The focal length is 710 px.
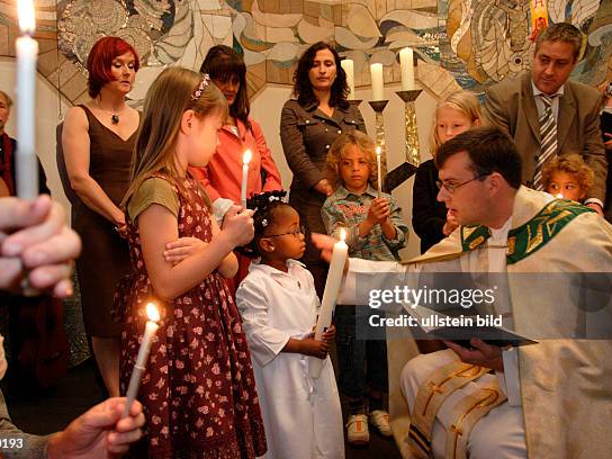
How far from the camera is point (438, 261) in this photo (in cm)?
328

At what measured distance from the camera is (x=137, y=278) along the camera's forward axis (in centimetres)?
257

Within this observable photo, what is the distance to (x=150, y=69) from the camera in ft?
20.0

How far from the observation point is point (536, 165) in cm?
444

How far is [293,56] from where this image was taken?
23.1ft

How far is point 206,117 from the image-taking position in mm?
2668

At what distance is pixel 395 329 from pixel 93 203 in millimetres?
1655

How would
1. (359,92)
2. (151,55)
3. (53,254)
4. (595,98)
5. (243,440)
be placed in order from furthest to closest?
(359,92) > (151,55) > (595,98) > (243,440) > (53,254)

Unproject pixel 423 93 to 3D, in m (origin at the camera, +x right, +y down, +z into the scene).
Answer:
(1.16, -1.33, 7.05)

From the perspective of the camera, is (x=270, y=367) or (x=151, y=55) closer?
(x=270, y=367)

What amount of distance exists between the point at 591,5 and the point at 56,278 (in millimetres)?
6551

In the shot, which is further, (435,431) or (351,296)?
(351,296)

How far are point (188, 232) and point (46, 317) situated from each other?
2.76 metres

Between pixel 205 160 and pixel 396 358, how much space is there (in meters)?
1.33

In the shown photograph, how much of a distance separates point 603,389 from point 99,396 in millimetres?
3388

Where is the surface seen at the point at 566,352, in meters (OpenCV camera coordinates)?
(0.94, 0.44, 2.59)

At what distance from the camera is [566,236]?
2.72 m

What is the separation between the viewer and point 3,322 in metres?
5.12

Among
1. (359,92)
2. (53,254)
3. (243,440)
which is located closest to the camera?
(53,254)

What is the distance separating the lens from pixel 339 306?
427cm

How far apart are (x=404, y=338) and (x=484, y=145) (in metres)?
1.00

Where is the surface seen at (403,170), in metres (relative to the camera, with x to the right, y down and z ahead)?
(0.74, -0.45, 5.45)

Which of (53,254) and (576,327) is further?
(576,327)
